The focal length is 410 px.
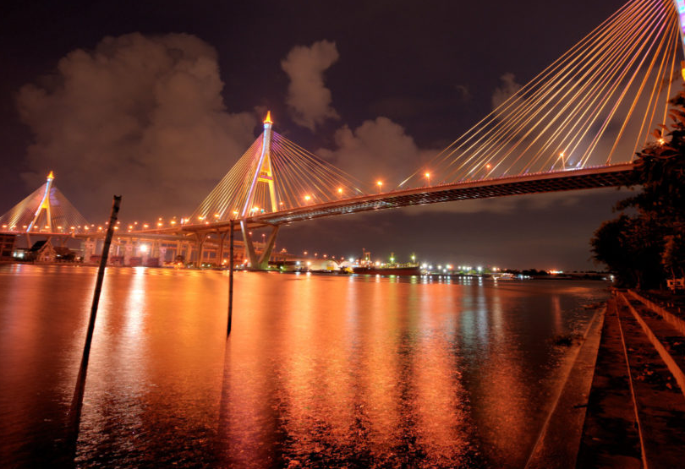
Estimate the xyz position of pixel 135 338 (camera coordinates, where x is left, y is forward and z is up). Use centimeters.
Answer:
(524, 1061, -262)

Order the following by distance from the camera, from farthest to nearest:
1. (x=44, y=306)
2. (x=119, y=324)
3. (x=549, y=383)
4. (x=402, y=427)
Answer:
(x=44, y=306), (x=119, y=324), (x=549, y=383), (x=402, y=427)

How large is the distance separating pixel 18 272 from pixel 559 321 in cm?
5229

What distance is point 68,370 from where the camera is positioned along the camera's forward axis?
7.41 meters

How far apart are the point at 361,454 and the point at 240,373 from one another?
151 inches

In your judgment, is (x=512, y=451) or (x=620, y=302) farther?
(x=620, y=302)

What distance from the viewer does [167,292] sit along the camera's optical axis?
2622 centimetres

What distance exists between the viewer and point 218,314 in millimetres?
16215

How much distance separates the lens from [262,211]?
71.7 metres

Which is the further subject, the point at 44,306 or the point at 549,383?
the point at 44,306

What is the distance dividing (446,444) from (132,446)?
3.32m

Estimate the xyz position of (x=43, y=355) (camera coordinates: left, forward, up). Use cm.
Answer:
(606, 850, -243)

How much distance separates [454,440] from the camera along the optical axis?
15.5 feet

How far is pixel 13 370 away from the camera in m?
7.28

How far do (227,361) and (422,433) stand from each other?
4918mm

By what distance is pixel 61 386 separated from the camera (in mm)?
6460

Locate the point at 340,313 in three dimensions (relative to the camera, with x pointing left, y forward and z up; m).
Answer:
(0.09, 18.15, -3.38)

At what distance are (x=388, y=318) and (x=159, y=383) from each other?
11.3m

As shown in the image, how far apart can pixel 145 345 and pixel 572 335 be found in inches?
493

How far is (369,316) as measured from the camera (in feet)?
56.7

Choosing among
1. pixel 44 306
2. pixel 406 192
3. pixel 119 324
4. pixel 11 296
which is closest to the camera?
pixel 119 324

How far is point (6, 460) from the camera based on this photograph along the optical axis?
159 inches

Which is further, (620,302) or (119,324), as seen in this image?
(620,302)
